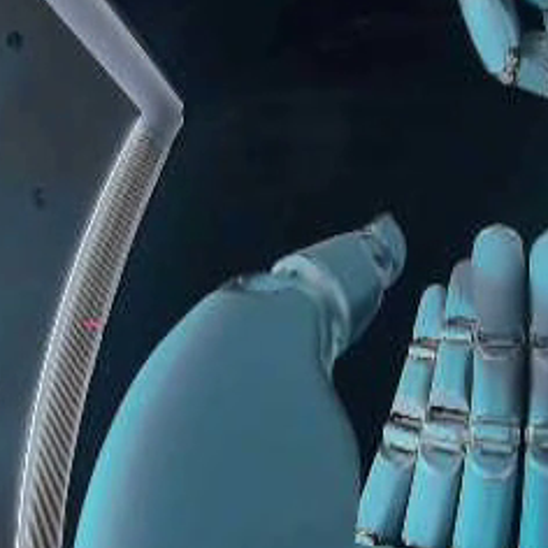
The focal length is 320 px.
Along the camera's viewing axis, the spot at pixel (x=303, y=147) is 1.160 meters out.
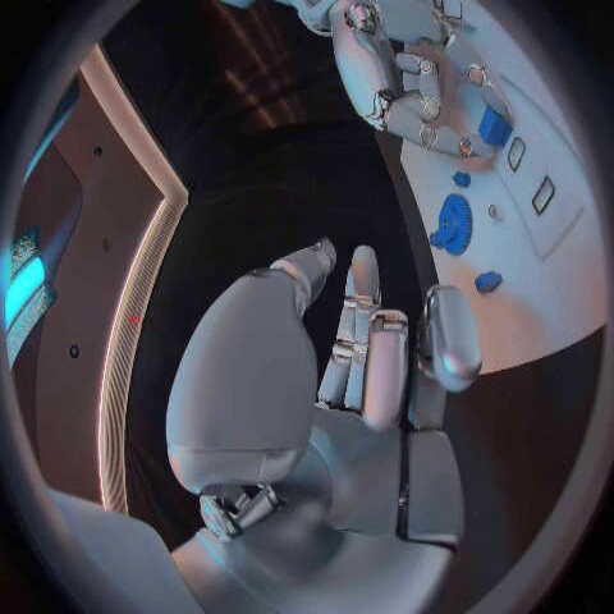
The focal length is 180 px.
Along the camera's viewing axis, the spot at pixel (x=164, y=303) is 1.005 meters out.
